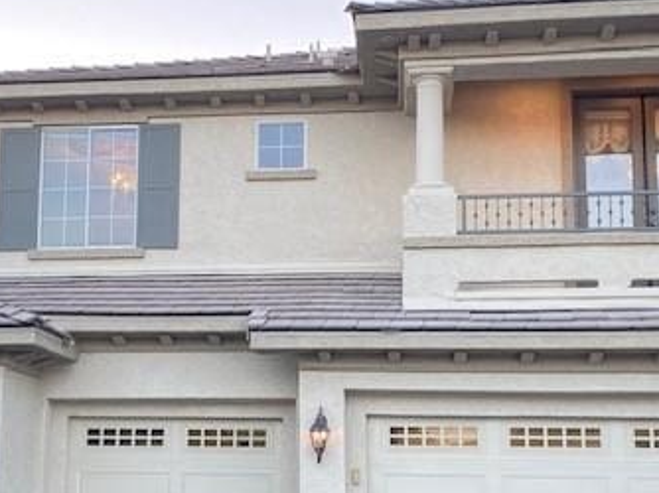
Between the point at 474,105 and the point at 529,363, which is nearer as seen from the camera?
the point at 529,363

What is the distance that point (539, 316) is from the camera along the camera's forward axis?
37.1 ft

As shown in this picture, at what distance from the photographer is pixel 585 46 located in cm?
1238

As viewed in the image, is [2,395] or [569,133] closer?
[2,395]

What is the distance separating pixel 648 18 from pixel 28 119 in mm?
7858

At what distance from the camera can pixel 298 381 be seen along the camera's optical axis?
11.4 metres

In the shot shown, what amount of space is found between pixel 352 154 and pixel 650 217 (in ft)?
12.4

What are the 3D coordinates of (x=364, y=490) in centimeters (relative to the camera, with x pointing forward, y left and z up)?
(1122, -37, -262)

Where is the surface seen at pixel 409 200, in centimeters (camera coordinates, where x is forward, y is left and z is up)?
(1229, -92, 53)

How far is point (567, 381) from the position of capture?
11244 millimetres

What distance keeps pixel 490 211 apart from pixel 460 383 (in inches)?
114

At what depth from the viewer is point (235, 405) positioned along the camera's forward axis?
1189 cm

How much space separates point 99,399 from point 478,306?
14.6 feet

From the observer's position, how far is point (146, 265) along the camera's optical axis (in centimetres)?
1348

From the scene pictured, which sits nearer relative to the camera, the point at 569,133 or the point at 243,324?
the point at 243,324

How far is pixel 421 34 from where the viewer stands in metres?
12.3

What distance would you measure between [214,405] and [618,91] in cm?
647

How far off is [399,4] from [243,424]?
5.08m

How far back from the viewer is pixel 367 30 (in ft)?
39.8

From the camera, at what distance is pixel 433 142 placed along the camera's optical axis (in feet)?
40.8

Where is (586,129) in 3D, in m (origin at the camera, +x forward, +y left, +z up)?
(13.70, -3.24, 1.48)
